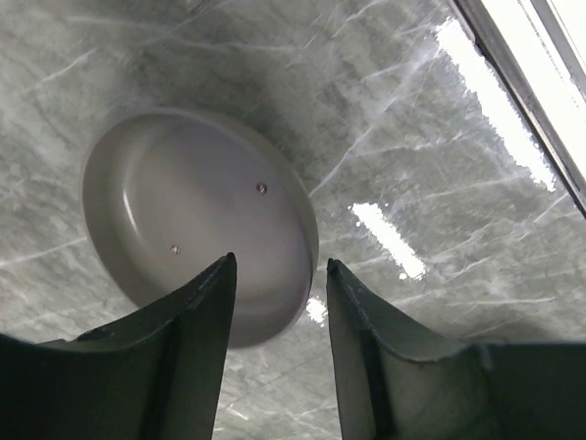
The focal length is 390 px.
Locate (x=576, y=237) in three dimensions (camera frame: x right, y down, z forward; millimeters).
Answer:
(133, 8, 177)

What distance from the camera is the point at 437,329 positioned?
0.683 feet

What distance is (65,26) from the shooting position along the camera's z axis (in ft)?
0.524

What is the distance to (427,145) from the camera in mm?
166

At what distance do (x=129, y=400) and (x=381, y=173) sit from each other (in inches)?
5.58

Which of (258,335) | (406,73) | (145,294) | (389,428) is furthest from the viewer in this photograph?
(145,294)

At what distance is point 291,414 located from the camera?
250 millimetres

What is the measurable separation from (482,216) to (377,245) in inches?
1.97

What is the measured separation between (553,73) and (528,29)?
0.066ft

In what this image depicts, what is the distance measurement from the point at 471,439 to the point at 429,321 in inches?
7.25

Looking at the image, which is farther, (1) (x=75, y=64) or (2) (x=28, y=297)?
(2) (x=28, y=297)

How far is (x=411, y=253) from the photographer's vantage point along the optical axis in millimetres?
190

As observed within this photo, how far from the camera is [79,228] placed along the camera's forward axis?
0.666 feet

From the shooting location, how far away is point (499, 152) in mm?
164

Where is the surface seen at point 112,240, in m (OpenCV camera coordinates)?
(-0.090, 0.010, 0.192)

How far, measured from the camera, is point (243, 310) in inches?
7.83

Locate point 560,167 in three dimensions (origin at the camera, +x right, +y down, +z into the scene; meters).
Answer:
(0.116, -0.023, 0.164)

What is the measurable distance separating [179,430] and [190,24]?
0.145 m

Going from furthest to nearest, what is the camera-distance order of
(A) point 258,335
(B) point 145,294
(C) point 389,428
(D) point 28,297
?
(D) point 28,297 → (B) point 145,294 → (A) point 258,335 → (C) point 389,428

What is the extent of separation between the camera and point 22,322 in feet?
0.782

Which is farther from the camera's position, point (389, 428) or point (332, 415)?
point (332, 415)

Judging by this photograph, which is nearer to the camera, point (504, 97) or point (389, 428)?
point (389, 428)

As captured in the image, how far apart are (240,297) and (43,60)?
143 mm
